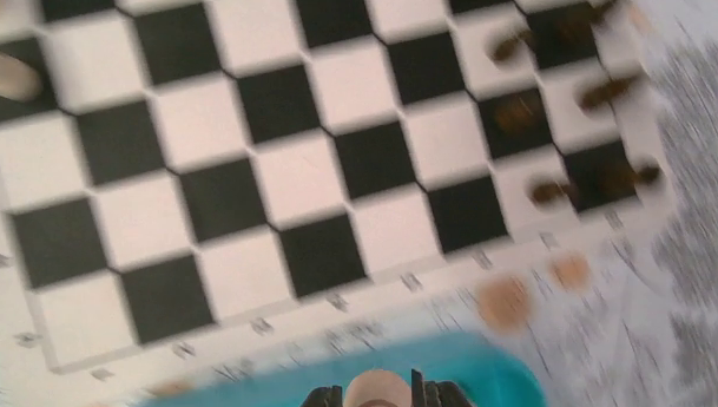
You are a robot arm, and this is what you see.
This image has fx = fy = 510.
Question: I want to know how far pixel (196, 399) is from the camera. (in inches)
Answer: Its depth is about 8.7 in.

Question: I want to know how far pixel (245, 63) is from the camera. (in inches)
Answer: Its depth is about 9.6 in.

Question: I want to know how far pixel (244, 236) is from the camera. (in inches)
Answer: Its depth is about 9.4 in.

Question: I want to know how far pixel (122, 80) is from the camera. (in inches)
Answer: Its depth is about 9.3 in.

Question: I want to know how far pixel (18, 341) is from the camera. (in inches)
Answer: Its depth is about 8.9 in.

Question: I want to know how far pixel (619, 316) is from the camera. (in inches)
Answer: Its depth is about 10.1 in.

